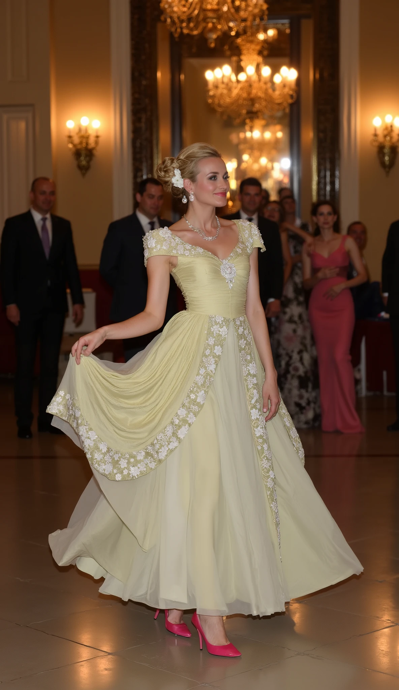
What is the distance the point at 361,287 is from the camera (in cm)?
883

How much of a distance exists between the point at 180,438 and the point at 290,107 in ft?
28.9

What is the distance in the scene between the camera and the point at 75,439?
308 centimetres

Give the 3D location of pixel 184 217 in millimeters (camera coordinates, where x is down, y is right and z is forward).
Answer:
(-453, -55, 3162)

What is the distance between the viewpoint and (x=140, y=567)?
9.66 feet

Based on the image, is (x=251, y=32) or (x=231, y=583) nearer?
(x=231, y=583)

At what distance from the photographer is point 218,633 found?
2.77 meters

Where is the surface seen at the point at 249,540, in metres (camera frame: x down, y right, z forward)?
(0.62, 0.16, 2.83)

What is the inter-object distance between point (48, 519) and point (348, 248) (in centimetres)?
376

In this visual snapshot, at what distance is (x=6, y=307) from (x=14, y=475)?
1733 mm

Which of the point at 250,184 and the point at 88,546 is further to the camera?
the point at 250,184

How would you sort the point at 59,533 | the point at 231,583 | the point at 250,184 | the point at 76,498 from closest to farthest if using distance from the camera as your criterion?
the point at 231,583
the point at 59,533
the point at 76,498
the point at 250,184

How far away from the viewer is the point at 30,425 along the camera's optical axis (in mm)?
6781

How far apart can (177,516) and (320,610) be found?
71 cm

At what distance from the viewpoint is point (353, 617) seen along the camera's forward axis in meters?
3.05

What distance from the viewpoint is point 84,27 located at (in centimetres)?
1073

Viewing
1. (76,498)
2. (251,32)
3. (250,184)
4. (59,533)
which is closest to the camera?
(59,533)

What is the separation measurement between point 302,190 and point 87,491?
27.1ft

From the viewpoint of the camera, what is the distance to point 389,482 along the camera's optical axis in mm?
5184

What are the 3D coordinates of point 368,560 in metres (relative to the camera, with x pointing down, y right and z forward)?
(0.90, 0.71, 3.72)

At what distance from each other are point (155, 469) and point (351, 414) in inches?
167

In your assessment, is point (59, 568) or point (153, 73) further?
point (153, 73)

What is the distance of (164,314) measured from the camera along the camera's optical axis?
3.03 m
